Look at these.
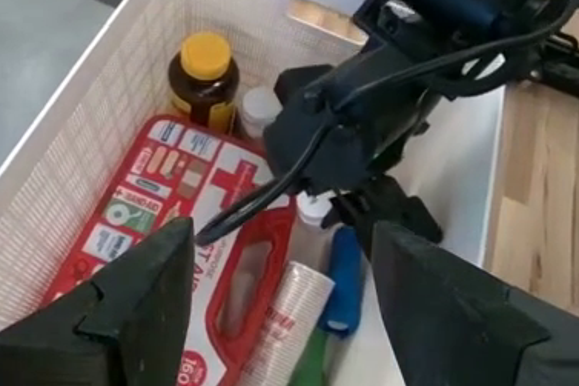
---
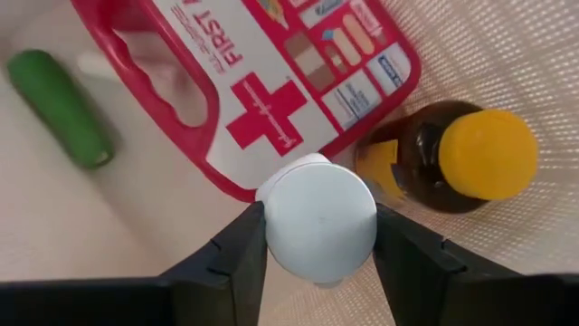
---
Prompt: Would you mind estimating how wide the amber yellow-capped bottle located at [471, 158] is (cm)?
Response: 6.6

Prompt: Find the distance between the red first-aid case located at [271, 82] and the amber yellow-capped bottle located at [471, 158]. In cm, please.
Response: 11.9

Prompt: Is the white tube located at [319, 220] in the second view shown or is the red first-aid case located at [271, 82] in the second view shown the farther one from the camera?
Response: red first-aid case

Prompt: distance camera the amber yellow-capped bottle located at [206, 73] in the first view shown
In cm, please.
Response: 45.4

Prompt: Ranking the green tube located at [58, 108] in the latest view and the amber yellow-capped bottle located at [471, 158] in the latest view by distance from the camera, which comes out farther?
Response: green tube

